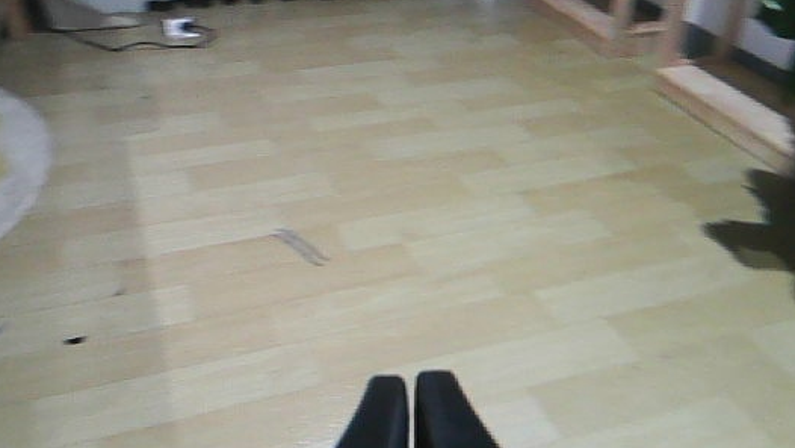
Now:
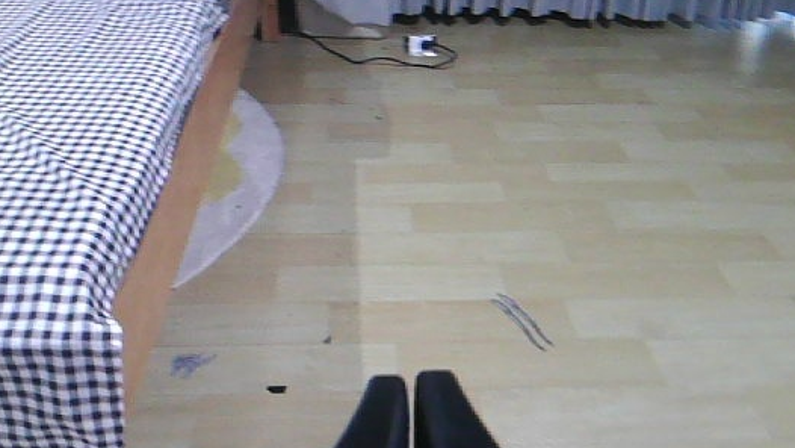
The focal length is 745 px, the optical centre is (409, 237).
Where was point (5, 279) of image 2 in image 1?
out of view
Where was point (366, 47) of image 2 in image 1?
[124, 35]
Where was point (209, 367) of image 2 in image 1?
[3, 334]
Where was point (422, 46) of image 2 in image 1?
[181, 28]
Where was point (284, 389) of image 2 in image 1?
[82, 339]
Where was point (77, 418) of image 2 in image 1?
out of view
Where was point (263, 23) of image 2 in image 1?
[8, 22]
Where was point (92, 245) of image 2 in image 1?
out of view
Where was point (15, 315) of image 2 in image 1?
out of view
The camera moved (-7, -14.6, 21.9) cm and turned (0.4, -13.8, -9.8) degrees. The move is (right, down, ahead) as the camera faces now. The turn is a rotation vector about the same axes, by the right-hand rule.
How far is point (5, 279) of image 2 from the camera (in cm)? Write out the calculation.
In image 1: out of view, so can't triangulate
Estimated depth ≈ 82.0 cm
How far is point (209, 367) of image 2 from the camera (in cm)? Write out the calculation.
In image 1: (3, 334)
Lens distortion: small
With the camera's turn undone = (3, 334) rotated by (-0.4, 13.8, 9.8) degrees = (202, 280)
Shift in y = 280 - 367 = -87 px
Pixels from centre = 280 - 237 = 43 px
Depth = (focal length * move down - pixels from centre * move ahead) / shift = (745 * (-14.6) - 43 * 21.9) / (-87) = (-10877 - 941.7) / (-87) = -11818.7 / (-87) = 135.8 cm
